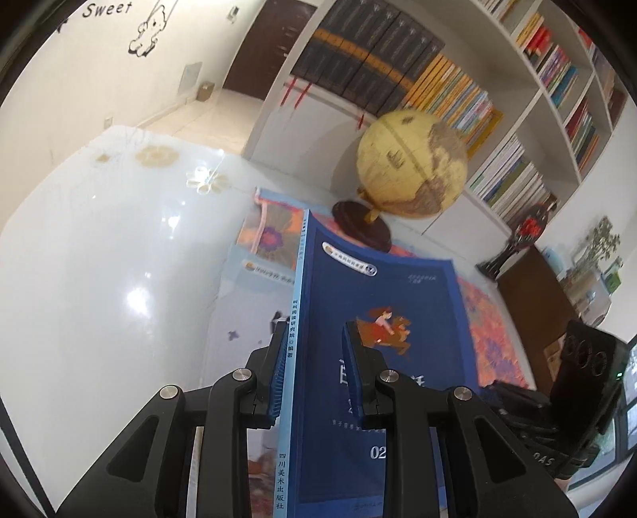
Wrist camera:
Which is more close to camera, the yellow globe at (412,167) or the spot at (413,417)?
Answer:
spot at (413,417)
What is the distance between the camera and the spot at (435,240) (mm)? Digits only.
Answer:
656
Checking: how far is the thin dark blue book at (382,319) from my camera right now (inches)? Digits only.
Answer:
7
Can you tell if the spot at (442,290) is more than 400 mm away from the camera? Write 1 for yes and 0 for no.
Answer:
0
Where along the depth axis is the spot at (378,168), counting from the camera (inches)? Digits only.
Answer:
13
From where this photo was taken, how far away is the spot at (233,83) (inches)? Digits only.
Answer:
123
